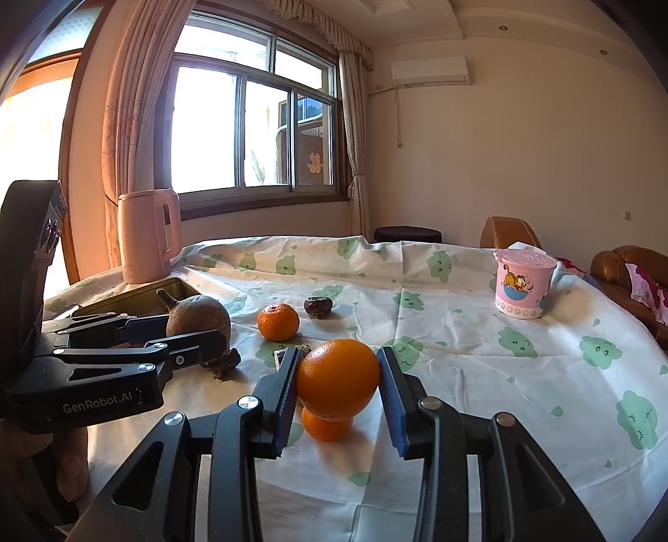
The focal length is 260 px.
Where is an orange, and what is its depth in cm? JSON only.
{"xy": [337, 377], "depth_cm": 9.6}
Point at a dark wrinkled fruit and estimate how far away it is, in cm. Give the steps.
Location: (318, 307)
Opposite edges: (304, 307), (332, 307)
Apparent size = 332 - 304 = 28 px
Actual size ≈ 3.5 cm
Distance from the camera = focal length × actual size / apparent size = 260 × 3.5 / 28 = 32.5 cm
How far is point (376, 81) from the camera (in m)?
2.102
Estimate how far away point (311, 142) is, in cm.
205.1
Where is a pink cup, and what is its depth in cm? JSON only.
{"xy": [525, 272], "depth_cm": 27.5}
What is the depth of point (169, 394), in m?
0.179
